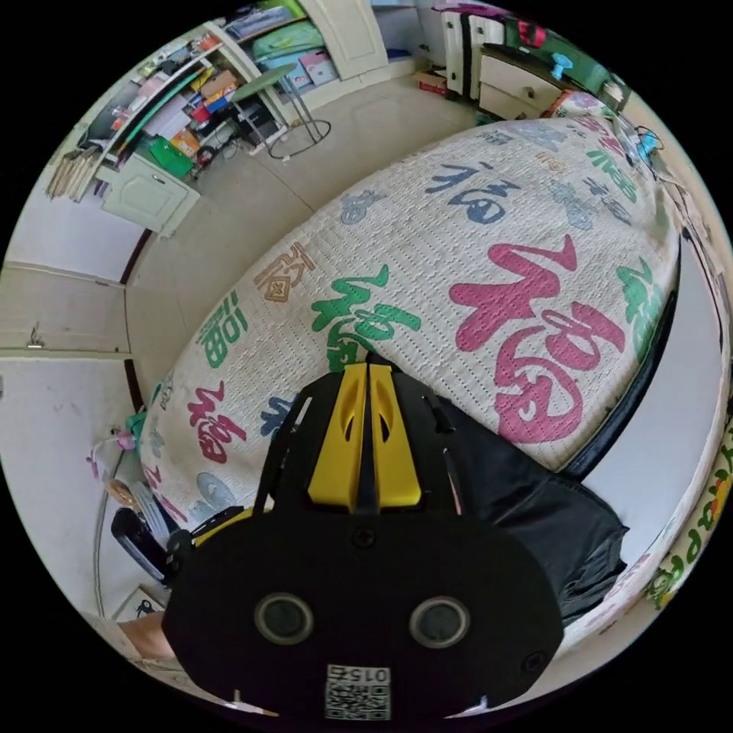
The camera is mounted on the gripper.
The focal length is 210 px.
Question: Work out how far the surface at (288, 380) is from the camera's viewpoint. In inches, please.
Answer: It's 14 inches away.

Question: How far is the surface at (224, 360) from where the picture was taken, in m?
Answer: 0.39 metres from the camera.

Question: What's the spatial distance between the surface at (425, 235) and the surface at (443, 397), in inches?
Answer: It comes to 10 inches.

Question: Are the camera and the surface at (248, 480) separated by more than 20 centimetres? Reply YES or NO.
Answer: YES.

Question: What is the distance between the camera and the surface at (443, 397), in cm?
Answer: About 30 centimetres.

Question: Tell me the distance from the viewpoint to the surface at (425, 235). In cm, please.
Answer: Approximately 31 centimetres.

